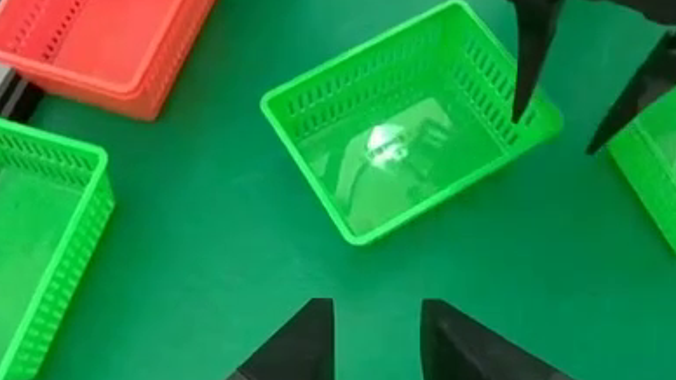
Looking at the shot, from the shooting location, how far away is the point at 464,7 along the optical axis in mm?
371

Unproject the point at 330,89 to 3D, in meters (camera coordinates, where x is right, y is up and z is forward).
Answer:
(-0.005, 0.064, 0.371)

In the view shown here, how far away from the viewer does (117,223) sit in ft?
1.23

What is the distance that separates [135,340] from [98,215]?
0.267 feet

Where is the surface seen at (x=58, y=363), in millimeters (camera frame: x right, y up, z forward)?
(-174, -107, 338)

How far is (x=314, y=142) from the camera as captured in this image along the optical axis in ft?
1.30

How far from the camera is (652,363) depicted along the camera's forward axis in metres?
0.34

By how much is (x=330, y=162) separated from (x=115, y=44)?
0.18 meters

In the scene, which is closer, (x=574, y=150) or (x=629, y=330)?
(x=629, y=330)

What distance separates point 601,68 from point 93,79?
1.153 feet

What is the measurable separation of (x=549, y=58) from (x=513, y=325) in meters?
0.20

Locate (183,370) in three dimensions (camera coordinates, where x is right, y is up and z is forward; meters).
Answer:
(-0.095, -0.110, 0.337)

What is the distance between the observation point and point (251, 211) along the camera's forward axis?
37.8 centimetres

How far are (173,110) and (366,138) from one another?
0.461ft

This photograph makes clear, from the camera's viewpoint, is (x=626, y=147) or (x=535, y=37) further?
(x=626, y=147)

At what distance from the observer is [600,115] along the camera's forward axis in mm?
405

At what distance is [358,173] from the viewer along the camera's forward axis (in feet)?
1.27

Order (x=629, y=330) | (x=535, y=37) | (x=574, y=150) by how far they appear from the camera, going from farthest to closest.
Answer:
(x=574, y=150) → (x=629, y=330) → (x=535, y=37)

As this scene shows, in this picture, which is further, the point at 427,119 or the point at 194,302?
the point at 427,119

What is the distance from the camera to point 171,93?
413 mm

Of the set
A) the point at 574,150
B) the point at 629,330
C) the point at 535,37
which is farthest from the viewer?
the point at 574,150

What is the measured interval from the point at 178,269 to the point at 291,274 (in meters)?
0.07

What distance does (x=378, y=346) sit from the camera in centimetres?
34.3
